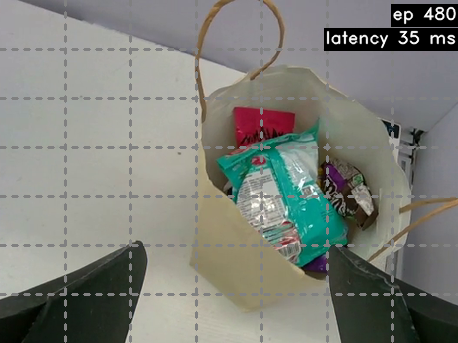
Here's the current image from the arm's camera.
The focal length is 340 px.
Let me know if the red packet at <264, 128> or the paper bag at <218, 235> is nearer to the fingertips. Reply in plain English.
Pretty sure it's the paper bag.
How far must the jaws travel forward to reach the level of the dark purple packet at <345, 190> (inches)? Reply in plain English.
That'd be 7 inches.
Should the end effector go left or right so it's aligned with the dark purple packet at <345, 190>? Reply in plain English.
Right.
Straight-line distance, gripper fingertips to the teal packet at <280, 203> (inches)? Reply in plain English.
Estimated at 9 inches.
